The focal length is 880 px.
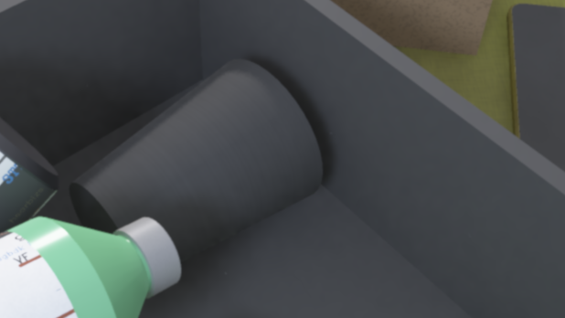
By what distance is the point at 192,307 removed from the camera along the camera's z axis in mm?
438

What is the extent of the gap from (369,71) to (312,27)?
0.038m

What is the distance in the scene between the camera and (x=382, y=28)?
0.558 m

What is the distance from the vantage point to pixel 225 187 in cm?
40.9

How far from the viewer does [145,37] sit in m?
0.479

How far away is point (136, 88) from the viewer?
1.642 ft

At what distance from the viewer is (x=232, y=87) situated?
426 millimetres

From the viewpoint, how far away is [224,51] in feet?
1.637

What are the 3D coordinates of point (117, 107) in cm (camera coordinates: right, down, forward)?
(-9.4, -3.0, 49.9)

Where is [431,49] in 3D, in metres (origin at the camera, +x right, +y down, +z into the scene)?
(0.095, -0.070, 0.566)

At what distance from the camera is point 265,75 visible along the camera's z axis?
1.406 ft

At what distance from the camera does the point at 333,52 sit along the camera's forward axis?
0.415 meters

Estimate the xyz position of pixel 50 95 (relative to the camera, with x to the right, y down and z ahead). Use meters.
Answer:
(-0.121, -0.033, 0.455)
